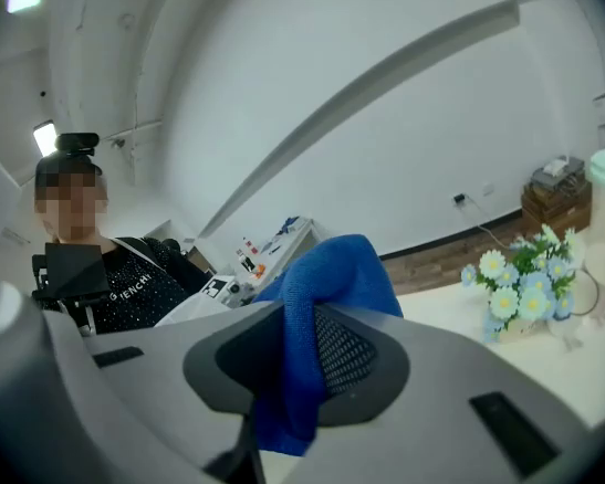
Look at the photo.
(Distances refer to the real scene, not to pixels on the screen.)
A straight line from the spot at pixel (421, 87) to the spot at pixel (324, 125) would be 2.5 feet long.
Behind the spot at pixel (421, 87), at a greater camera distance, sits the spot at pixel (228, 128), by 2.3 feet.
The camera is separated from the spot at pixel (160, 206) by 10.7 feet.
